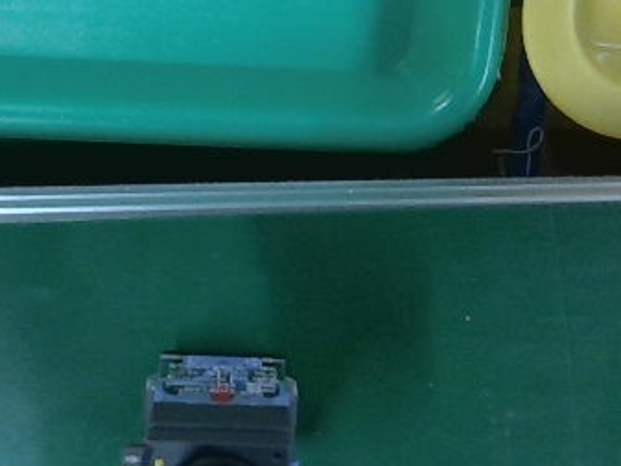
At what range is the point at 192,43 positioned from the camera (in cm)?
25.8

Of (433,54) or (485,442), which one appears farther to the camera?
(433,54)

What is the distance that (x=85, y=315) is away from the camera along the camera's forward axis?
0.211 metres

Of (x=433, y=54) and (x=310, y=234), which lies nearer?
(x=310, y=234)

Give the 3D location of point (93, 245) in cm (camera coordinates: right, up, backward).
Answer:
(-5.3, -0.3, -20.7)

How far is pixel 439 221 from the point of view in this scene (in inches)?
8.33

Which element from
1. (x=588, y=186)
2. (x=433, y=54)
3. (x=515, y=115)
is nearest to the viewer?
(x=588, y=186)

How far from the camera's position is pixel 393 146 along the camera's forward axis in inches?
9.79

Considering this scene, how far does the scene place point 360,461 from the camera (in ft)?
0.747

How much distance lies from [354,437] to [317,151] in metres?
0.084

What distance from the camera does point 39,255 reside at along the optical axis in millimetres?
207

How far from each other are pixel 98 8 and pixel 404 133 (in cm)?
9.8

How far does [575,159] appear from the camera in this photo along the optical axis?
28.0cm

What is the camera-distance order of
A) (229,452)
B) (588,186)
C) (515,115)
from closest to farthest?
(229,452)
(588,186)
(515,115)

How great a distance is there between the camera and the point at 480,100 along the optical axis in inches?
9.72

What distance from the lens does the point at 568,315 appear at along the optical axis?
0.725 feet

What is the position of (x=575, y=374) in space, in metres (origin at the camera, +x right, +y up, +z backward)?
(0.068, -0.037, -0.225)

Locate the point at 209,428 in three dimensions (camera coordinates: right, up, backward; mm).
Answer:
(-24, -46, -200)

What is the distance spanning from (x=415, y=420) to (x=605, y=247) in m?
0.065

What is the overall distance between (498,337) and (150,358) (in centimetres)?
8.9

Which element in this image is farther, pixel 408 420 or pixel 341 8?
pixel 341 8

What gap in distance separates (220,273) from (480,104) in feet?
0.302

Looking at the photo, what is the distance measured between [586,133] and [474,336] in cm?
9.3
